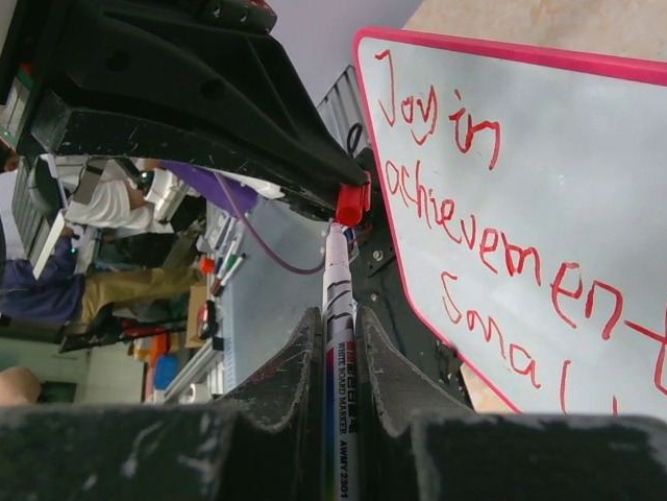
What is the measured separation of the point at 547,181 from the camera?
20.7 cm

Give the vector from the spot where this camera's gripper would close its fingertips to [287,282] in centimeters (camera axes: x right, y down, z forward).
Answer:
(-8.1, 3.2, 62.3)

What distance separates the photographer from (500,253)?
271 millimetres

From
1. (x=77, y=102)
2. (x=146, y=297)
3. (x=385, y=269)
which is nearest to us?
(x=77, y=102)

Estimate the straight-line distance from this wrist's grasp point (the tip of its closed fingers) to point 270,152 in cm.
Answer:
7.5

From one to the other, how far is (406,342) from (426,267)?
15.2 cm

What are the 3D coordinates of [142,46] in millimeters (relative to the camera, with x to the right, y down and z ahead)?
(-56, -60, 135)

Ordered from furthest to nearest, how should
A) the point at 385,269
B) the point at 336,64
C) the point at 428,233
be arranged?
the point at 336,64
the point at 385,269
the point at 428,233

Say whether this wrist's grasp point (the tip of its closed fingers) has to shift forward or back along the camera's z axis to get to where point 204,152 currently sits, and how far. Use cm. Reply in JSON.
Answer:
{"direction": "forward", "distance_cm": 2.6}

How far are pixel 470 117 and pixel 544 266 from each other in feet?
0.296

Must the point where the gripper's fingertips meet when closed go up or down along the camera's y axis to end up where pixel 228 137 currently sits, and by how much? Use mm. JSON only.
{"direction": "up", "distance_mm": 65}

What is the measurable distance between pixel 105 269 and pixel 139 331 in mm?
553

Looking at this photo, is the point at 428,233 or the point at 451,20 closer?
the point at 428,233

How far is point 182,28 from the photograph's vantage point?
0.513 ft

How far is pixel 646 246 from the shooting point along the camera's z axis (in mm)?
172

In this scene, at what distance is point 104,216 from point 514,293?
60.60 inches

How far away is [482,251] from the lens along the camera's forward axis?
0.290m

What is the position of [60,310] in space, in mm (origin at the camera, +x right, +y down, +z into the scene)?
(-1613, 356, 2736)

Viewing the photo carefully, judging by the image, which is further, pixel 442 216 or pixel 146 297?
pixel 146 297

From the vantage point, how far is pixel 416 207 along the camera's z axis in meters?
0.349

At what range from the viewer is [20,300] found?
8.531 feet

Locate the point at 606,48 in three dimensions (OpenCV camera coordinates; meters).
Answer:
(0.250, -0.185, 0.398)

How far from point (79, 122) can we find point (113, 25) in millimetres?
33

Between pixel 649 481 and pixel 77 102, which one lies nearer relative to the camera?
pixel 649 481

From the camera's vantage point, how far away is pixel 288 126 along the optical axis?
0.191 meters

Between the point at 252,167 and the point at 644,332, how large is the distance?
18.6 cm

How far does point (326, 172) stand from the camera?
195 mm
